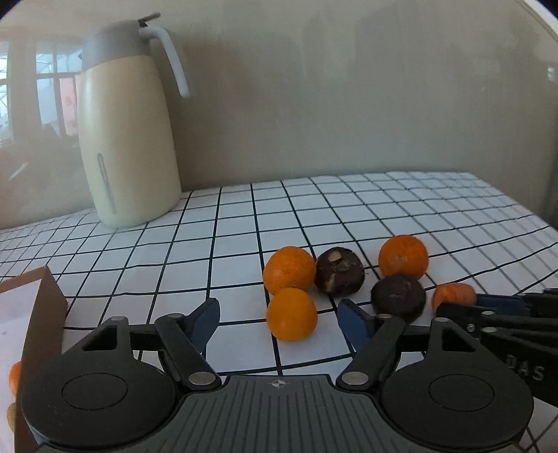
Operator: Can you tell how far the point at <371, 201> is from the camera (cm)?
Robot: Approximately 33.1 cm.
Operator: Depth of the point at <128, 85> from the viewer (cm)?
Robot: Roughly 22.7 cm from the viewpoint.
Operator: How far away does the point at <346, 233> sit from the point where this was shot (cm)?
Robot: It's roughly 26.8 cm from the lens.
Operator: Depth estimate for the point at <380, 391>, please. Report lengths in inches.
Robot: It's 2.1 in away.
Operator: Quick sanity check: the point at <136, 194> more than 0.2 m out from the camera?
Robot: yes
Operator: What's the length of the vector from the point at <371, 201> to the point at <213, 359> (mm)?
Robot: I'd say 276 mm.
